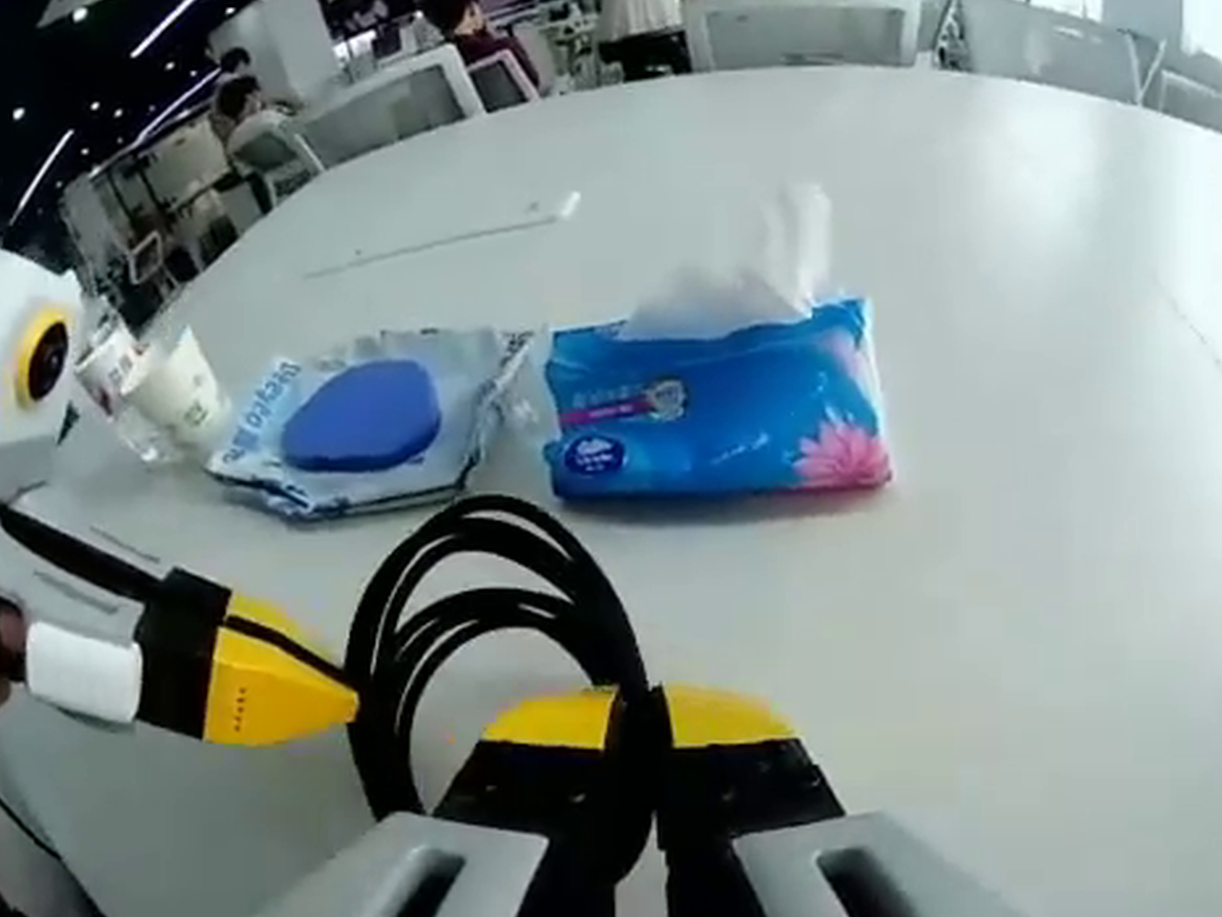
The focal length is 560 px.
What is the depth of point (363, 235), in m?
0.558
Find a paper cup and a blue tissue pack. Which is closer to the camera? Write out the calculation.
Paper cup: at (174, 390), depth ≈ 28.4 cm
Blue tissue pack: at (766, 408), depth ≈ 20.3 cm
Comparison: 20.3 < 28.4
Closer to the camera: blue tissue pack
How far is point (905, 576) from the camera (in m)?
0.180
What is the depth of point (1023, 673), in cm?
14.2
